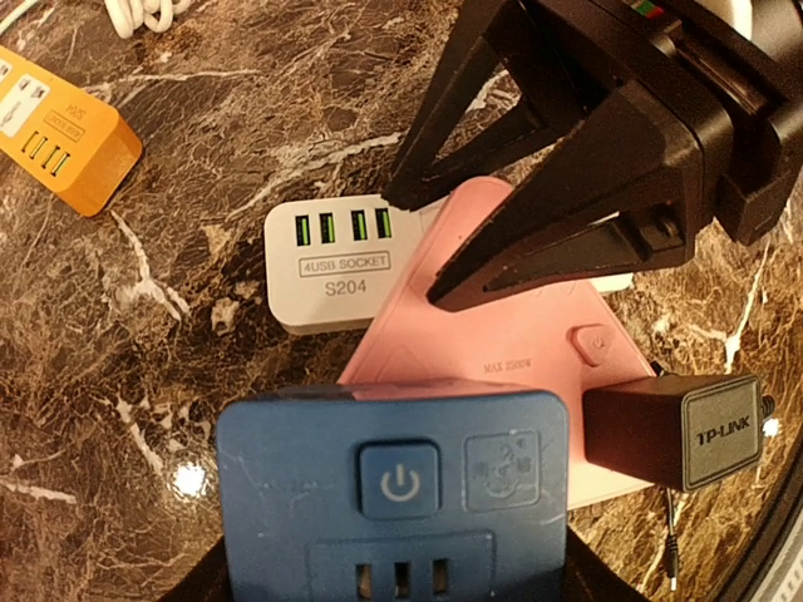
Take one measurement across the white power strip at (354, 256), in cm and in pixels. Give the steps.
Real size ~ 5.1 cm
Endpoints: (350, 197), (360, 327)
Apparent size = sqrt((360 - 350)**2 + (327 - 197)**2) = 130 px
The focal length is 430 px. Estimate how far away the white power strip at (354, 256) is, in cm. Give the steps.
Distance from the camera = focal length * real size / apparent size = 430 * 5.1 / 130 = 16.9 cm
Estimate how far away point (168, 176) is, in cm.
18.8
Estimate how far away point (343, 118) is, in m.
0.204
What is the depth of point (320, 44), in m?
0.211
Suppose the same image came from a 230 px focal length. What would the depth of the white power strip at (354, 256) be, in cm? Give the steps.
Distance from the camera = focal length * real size / apparent size = 230 * 5.1 / 130 = 9.0 cm
